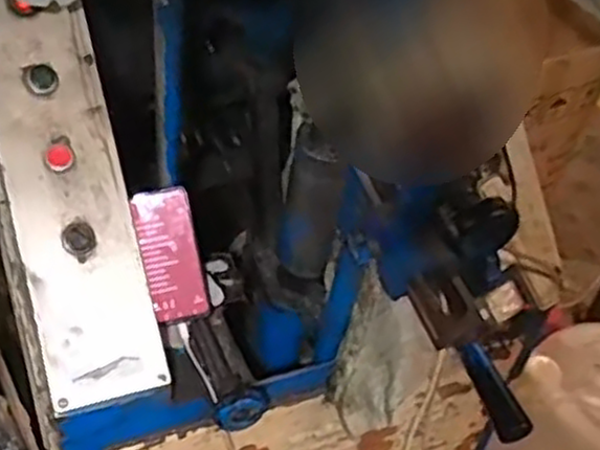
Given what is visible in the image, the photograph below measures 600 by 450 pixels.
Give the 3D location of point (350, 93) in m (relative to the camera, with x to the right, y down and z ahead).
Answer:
(0.061, -0.163, 1.000)

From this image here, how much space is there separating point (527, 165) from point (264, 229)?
0.347 m

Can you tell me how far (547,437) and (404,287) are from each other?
0.779 m

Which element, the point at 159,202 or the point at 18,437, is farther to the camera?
the point at 18,437

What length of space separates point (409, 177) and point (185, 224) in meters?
0.287

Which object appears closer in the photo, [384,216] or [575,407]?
[384,216]

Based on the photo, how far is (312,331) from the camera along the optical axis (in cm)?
102.1

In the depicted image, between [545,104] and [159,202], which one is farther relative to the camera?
[545,104]

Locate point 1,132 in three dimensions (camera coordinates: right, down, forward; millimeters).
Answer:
(-307, -95, 798)

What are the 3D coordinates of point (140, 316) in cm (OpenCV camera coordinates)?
(-17.4, 10.0, 85.0)

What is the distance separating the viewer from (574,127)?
4.708ft

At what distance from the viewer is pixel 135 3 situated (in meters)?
0.829

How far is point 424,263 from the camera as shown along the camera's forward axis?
0.663 meters

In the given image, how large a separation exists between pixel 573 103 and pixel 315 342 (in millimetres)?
662

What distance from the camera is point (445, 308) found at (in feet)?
2.177

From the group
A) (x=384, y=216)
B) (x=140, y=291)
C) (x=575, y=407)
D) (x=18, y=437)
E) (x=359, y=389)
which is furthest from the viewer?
(x=575, y=407)

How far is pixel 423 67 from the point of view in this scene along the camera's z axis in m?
0.932

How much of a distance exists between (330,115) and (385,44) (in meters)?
0.125

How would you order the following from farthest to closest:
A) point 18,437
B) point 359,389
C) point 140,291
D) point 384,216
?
point 18,437, point 359,389, point 140,291, point 384,216

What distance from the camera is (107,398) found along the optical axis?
32.57 inches

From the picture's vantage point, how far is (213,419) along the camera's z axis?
0.861m

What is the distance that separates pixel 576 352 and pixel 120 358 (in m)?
0.832

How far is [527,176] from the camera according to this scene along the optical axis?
40.91 inches
